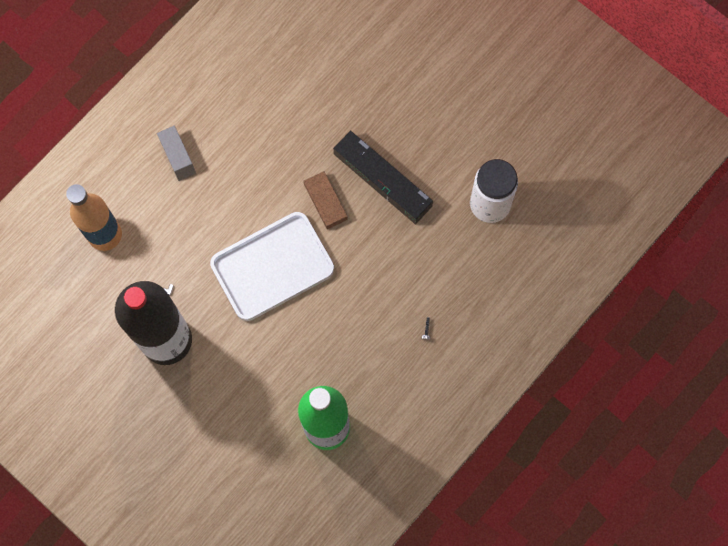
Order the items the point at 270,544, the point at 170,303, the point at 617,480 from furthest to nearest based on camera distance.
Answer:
the point at 617,480 → the point at 270,544 → the point at 170,303

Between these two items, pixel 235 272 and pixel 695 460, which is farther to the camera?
pixel 695 460

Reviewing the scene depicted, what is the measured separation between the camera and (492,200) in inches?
87.95

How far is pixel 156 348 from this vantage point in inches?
85.30

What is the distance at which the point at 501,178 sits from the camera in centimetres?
222.4

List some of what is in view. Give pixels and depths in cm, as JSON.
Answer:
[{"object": "tray", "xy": [272, 266], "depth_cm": 233.7}, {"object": "bottle", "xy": [94, 218], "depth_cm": 220.2}]

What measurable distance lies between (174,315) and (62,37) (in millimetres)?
1450

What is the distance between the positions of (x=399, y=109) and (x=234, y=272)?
1.351 feet

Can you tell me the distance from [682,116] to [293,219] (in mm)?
708

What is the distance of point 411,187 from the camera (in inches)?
92.02

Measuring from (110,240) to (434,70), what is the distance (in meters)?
0.643

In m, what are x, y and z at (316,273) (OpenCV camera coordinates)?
(-0.082, 0.001, 2.333)

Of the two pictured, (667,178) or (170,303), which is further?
(667,178)

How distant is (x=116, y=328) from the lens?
2.316m

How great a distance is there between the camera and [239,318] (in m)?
2.313

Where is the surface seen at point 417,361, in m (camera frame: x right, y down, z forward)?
(0.090, 0.149, 2.296)

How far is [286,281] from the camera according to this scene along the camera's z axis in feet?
7.645

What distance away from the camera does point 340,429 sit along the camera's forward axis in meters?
2.108
